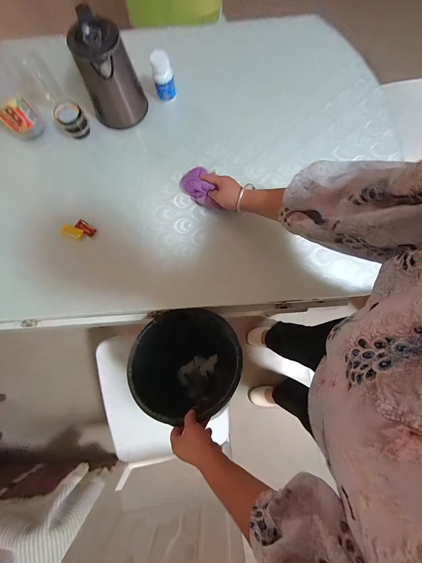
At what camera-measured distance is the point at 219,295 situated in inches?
23.99

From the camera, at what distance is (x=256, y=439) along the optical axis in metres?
1.117

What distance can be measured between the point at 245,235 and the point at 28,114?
2.012 feet

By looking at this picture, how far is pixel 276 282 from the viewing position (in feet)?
2.003

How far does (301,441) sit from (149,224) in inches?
44.21

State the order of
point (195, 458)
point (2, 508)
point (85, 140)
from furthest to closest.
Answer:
point (2, 508) > point (85, 140) > point (195, 458)

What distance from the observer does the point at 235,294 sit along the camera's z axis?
0.612m

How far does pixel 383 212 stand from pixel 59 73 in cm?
83.1

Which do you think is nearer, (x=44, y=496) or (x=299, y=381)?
(x=44, y=496)

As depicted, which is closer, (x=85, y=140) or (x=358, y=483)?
(x=358, y=483)

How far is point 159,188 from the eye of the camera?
65.9cm

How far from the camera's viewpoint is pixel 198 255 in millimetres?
617

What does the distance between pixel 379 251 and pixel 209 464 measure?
1.378 ft

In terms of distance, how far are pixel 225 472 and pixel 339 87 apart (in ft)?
3.088

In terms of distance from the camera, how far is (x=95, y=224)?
0.627 m

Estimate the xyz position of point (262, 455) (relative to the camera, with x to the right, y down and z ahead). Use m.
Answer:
(0.223, 0.747, 1.074)

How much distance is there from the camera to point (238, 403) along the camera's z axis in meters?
1.208

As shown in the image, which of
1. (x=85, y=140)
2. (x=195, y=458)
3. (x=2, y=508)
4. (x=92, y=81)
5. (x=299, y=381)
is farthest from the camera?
(x=299, y=381)

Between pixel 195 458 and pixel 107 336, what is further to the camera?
pixel 107 336

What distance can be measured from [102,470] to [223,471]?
0.885 metres

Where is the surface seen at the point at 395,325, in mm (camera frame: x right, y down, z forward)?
(173, 42, 235)

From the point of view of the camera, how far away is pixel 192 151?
669 mm

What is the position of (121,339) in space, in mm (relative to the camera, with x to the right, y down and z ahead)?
(-328, 210, 913)
